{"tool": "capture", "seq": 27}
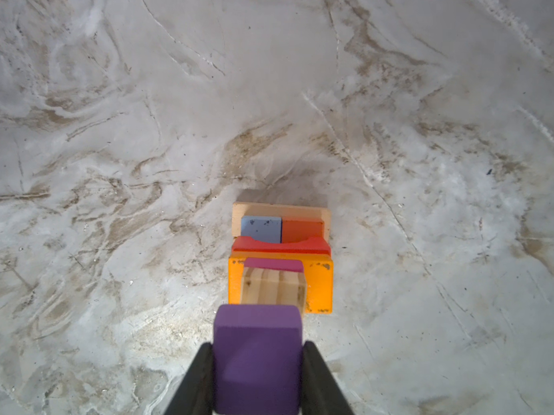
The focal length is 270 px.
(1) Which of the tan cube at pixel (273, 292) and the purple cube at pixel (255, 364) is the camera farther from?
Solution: The tan cube.
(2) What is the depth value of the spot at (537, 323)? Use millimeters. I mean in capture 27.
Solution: 229 mm.
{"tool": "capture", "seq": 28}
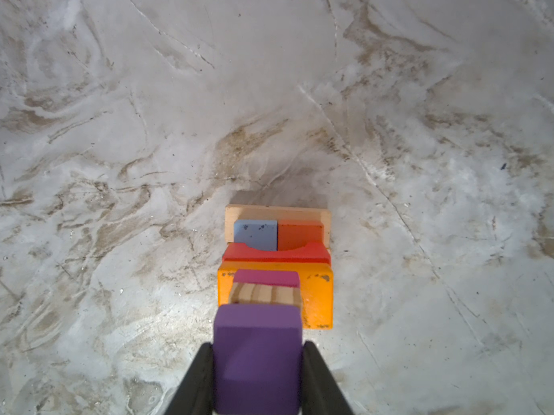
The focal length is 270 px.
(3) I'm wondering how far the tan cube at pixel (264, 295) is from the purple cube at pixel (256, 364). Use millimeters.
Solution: 26 mm.
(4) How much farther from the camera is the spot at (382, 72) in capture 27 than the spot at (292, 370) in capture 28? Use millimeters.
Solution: 123 mm.
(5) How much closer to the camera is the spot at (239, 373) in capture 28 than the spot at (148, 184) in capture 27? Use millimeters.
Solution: 130 mm.
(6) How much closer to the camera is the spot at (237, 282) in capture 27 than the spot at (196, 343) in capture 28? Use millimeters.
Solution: 70 mm.
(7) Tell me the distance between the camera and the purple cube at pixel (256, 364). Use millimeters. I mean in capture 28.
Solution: 87 mm.
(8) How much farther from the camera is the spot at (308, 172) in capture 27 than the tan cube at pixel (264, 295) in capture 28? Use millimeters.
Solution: 109 mm.
